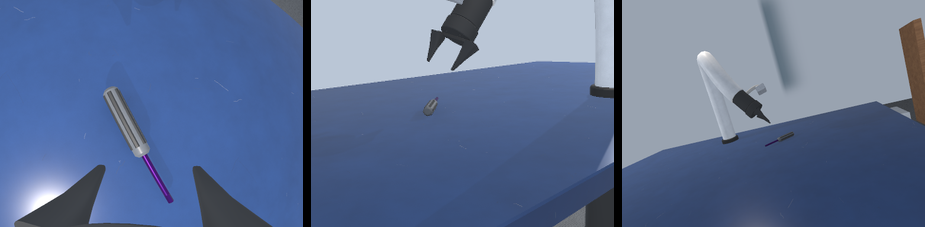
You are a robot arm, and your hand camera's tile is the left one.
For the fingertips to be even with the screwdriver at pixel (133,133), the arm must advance 7 centimeters.
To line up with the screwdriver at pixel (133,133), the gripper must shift left.
